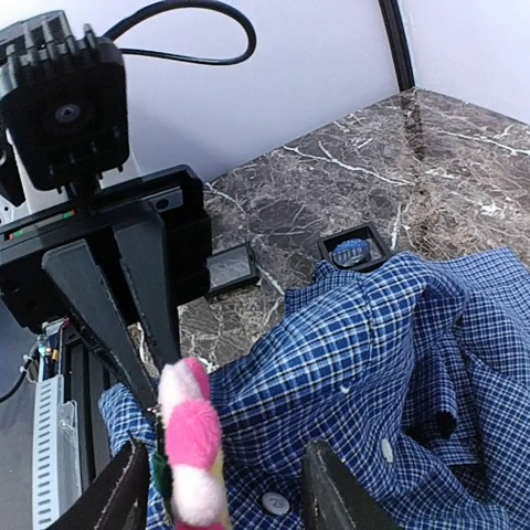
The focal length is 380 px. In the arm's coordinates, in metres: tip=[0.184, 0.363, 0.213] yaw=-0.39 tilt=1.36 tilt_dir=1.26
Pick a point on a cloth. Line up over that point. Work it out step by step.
Cloth: pixel (451, 364)
Where the gripper would land: (227, 457)
Error right in the picture ~ 0.126 m
Error up in the picture ~ 0.111 m
Picture right, in the arm's axes = (cos(yaw), sin(yaw)) = (cos(-0.39), sin(-0.39)) = (0.925, -0.380)
Picture up, in the arm's axes = (-sin(yaw), cos(yaw)) = (0.380, 0.925)
Move = error right * picture right + error up * picture up = 0.126 * (0.925, -0.380) + 0.111 * (0.380, 0.925) = (0.159, 0.055) m
Target = tip + move = (0.184, 0.363) + (0.159, 0.055) = (0.343, 0.418) m
Length of the move = sqrt(0.159**2 + 0.055**2) = 0.168 m
Lined up to begin with (within 0.02 m)? 0.168 >= 0.02, so no
